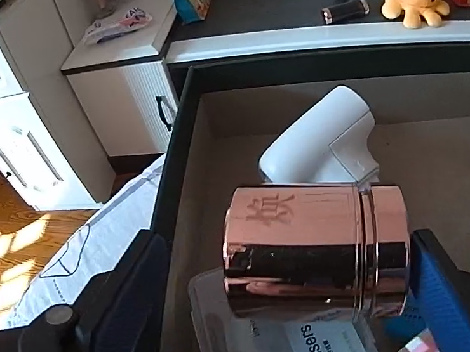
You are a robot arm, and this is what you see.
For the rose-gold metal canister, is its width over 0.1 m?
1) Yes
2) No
2
